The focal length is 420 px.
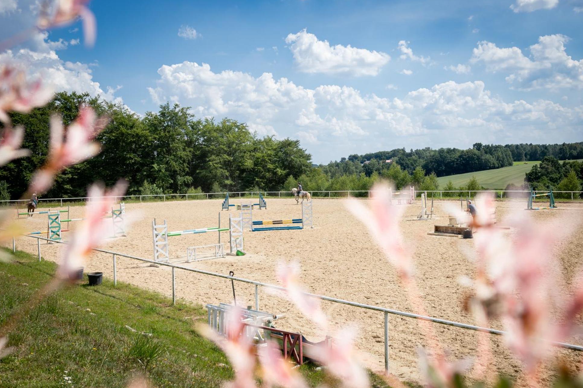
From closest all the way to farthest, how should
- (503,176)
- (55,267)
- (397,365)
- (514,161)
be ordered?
(514,161) → (397,365) → (503,176) → (55,267)

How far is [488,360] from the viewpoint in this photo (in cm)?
508

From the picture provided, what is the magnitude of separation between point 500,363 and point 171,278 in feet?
27.4

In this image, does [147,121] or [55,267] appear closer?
[55,267]

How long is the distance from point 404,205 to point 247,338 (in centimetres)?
521

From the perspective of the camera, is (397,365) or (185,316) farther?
(185,316)

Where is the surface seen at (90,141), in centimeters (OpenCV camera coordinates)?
(-36, -9, 74)

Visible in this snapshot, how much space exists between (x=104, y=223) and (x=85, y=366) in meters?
4.48

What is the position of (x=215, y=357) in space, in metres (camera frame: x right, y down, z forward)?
(-1.12, 2.42, 6.15)

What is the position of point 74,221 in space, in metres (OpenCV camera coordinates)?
(-12.46, 1.59, 23.96)

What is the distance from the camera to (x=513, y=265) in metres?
0.58

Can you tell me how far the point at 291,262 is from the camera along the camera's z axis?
39.1 ft

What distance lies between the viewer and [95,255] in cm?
1445

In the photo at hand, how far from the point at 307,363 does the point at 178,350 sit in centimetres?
189

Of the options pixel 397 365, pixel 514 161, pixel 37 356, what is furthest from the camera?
pixel 397 365

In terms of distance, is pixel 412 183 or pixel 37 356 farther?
pixel 412 183

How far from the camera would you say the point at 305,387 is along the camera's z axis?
3518mm

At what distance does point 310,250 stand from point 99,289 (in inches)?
284

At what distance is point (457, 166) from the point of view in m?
3.11

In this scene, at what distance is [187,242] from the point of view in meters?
17.3

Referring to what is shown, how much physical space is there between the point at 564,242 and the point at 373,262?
7.57 m

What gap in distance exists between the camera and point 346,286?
9918 mm

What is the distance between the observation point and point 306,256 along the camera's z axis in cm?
1372
